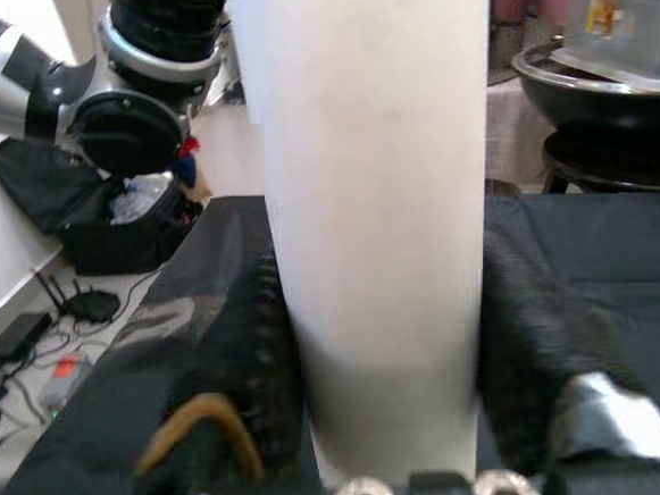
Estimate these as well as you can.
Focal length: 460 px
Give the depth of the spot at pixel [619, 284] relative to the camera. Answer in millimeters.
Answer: Somewhere near 410 mm.
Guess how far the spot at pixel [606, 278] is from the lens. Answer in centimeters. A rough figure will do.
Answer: Maybe 42 cm.
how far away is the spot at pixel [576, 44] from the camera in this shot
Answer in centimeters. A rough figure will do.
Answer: I'd estimate 70 cm.
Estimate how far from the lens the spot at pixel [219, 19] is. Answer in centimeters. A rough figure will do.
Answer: I'd say 27 cm.
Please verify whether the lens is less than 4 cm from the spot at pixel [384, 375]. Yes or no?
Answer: No
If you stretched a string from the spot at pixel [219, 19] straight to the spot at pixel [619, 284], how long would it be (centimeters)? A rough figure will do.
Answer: I'd say 40 cm.
